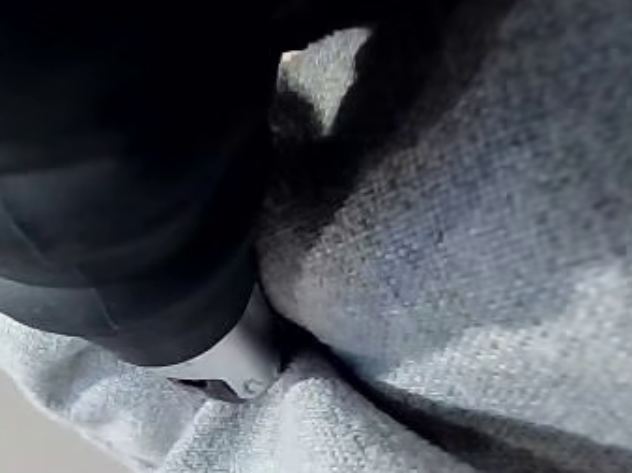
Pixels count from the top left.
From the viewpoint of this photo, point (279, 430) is 3.5 in away.
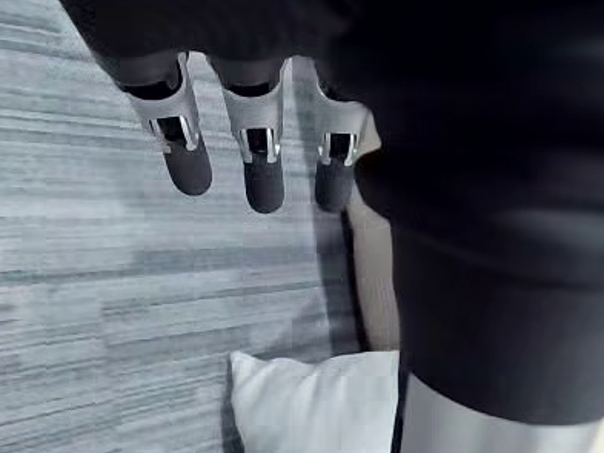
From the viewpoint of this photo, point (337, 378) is 21.2 in away.
